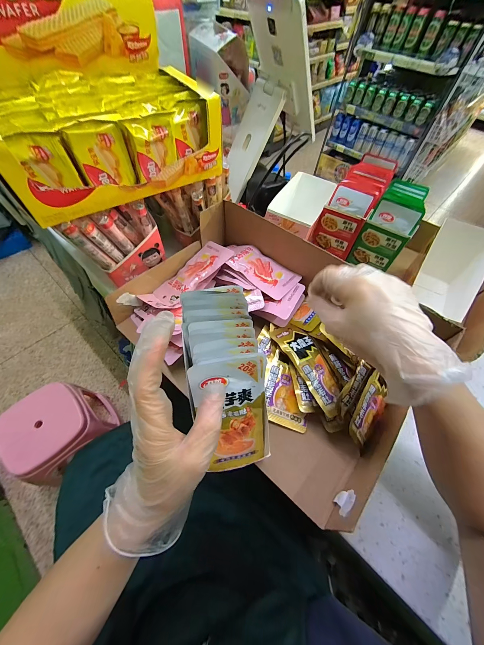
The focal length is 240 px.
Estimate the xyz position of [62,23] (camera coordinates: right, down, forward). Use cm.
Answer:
(-20.8, -34.7, 28.1)

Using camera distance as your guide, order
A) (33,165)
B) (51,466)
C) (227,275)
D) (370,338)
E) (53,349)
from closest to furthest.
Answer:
(370,338) → (33,165) → (227,275) → (51,466) → (53,349)

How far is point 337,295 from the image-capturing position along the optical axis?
227 millimetres

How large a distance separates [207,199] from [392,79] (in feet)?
5.954

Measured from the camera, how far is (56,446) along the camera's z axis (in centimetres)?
75.3

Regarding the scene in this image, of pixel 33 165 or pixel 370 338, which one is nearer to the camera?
pixel 370 338

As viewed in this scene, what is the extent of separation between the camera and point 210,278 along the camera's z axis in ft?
1.336

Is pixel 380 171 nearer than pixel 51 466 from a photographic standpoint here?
Yes

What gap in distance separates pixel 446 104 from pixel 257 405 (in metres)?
1.942

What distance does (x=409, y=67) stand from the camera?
1.336 meters

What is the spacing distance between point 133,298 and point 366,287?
0.346 m

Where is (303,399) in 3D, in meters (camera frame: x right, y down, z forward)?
(0.084, 0.105, 0.330)

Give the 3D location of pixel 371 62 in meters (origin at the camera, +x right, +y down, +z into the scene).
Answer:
(0.767, -1.536, 1.432)

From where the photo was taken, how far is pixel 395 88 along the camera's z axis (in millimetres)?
1427

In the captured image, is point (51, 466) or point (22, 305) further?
point (22, 305)

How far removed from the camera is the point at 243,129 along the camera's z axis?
0.500 metres

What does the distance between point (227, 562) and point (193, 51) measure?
92.8 centimetres

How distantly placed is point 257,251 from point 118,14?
0.343 metres

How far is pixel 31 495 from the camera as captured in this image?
0.897 meters

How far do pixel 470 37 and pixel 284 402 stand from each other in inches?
76.29

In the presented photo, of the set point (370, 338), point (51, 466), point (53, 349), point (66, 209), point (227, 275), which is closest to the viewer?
point (370, 338)

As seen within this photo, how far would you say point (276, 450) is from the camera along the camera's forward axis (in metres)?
0.314

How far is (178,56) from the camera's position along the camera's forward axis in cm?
42.4
